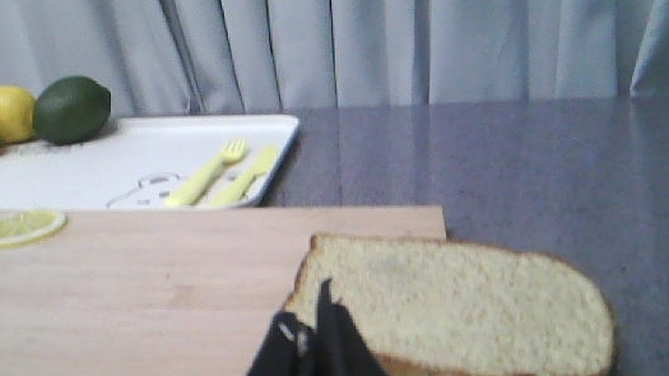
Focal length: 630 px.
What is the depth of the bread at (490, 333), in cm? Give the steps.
Physical size ≈ 13.6 cm
Edges: (285, 308), (613, 348)
Size in pixels = √((613 - 285)² + (348 - 308)²) = 330 px
Depth = focal length × physical size / size in pixels = 630 × 13.6 / 330 = 26.0 cm
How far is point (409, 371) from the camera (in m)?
0.246
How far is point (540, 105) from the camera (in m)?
0.724
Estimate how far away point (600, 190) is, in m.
0.478
